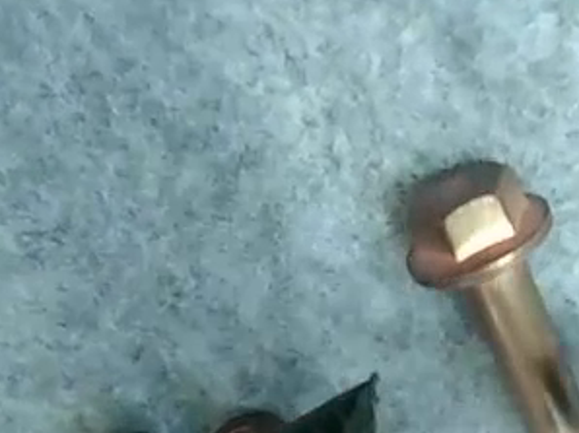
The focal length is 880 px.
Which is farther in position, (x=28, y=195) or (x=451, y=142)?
(x=28, y=195)

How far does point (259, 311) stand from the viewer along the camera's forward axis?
5.51 inches

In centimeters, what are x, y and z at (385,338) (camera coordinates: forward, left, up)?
(13.5, -1.5, -1.9)

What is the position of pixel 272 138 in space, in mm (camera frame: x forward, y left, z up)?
(128, 2, 11)

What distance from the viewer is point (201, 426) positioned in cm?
15.2

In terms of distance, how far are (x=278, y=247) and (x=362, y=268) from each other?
1.3 cm

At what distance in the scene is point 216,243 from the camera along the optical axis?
0.451ft

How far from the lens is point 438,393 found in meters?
0.136

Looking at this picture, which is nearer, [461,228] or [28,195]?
[461,228]

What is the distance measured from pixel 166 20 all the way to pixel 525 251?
2.30 inches

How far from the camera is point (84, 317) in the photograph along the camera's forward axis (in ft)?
0.490

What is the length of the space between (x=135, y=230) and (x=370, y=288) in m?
0.038

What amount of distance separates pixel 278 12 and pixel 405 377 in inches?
2.30

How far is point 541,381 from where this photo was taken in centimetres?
12.1

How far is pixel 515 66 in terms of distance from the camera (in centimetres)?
11.5

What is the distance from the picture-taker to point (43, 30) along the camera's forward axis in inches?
5.20

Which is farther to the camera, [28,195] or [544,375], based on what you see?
[28,195]
